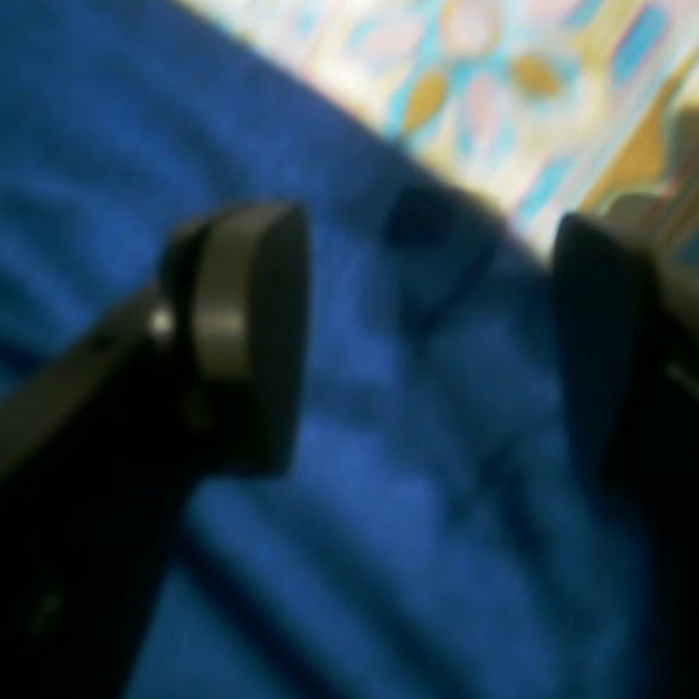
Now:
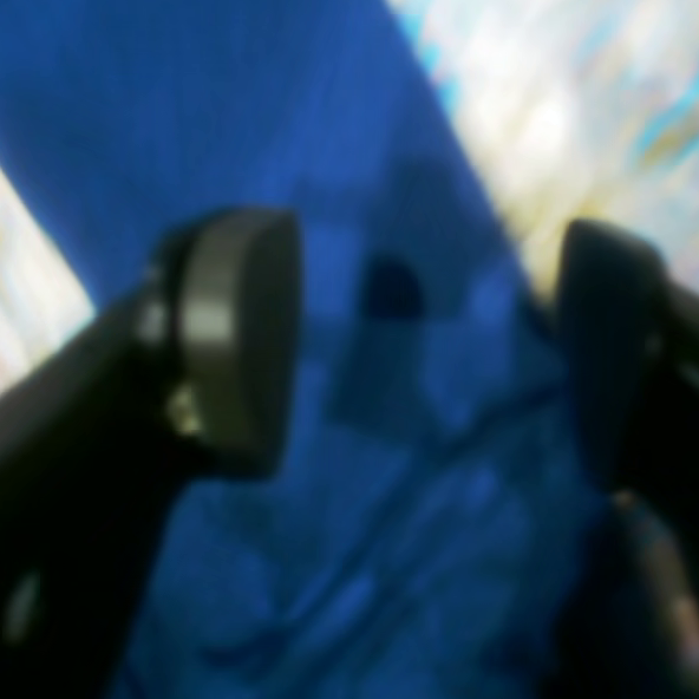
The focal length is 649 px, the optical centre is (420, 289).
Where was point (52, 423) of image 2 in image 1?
on the gripper
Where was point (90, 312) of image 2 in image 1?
hidden
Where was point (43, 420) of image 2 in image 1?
on the gripper
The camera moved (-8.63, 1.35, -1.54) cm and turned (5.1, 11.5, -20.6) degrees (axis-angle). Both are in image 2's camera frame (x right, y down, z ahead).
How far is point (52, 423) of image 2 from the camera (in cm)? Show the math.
Match in image 1: it moves with the camera, so can't triangulate
Depth ≈ 6.7 cm
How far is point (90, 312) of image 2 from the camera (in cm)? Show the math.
Match in image 1: hidden, so can't triangulate
Depth ≈ 19.6 cm
